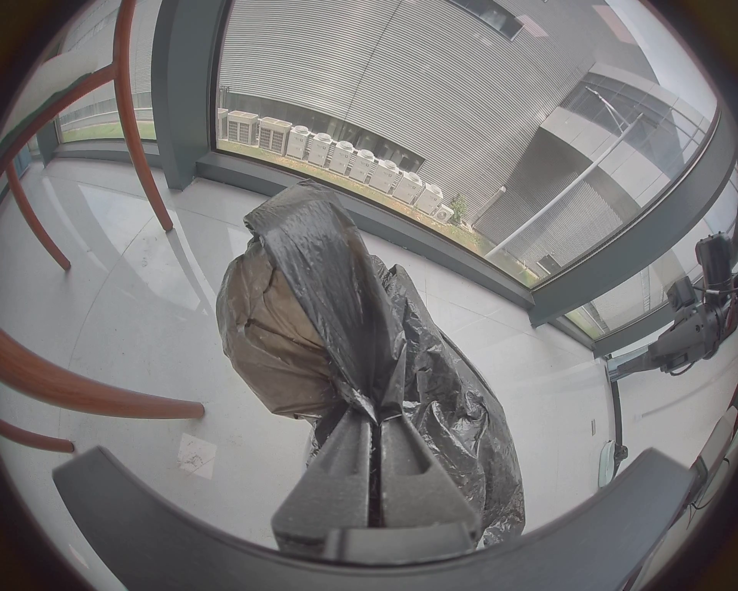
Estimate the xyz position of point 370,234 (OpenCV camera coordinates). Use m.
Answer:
(0.006, -0.187, 0.600)

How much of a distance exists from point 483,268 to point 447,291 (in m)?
0.218

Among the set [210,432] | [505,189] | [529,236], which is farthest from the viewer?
[529,236]

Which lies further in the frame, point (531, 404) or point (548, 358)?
point (548, 358)

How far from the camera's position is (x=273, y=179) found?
47.8 cm

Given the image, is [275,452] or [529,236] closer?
[275,452]

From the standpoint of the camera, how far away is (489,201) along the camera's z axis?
518 millimetres

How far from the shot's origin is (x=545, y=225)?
53.6 centimetres

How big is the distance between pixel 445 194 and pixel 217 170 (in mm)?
669

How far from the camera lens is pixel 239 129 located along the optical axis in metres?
0.401

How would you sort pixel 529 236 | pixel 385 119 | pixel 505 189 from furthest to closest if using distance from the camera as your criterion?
1. pixel 529 236
2. pixel 505 189
3. pixel 385 119

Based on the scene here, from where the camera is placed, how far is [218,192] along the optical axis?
448 mm

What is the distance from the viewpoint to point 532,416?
21.30 inches

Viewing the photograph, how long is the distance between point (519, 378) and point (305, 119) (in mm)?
1052

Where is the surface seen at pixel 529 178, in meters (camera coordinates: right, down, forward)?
(0.466, -0.337, 0.428)

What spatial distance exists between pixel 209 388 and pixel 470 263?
2.643 ft

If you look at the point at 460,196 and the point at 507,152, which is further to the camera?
the point at 460,196

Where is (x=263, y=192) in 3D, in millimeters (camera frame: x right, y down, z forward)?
(-303, -297, 498)

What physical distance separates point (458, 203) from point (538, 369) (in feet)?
2.501

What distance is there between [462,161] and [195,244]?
2.279ft

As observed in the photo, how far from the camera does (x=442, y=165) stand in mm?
460

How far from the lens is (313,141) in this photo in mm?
440

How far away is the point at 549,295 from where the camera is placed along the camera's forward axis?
28.55 inches
